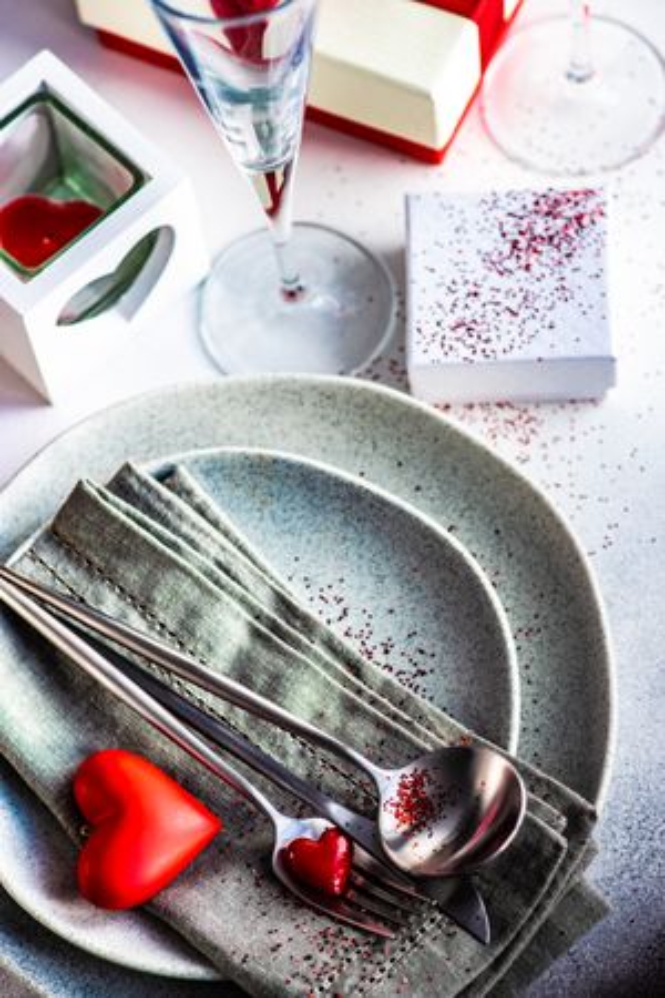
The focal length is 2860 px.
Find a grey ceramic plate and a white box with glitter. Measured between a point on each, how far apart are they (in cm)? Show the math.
Grey ceramic plate: pixel (377, 577), depth ≈ 102.7 cm
White box with glitter: pixel (508, 296), depth ≈ 108.0 cm
Offset in the image plane ≈ 11.6 cm
Depth offset = 108.0 − 102.7 = 5.3 cm
Straight-line distance = √(offset in the image plane² + depth offset²) = √(11.6² + 5.3²) = 12.8 cm
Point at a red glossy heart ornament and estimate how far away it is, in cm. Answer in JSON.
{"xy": [136, 828], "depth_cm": 96.1}
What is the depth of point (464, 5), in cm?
112.2
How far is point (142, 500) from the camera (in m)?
1.021
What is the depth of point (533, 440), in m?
1.087
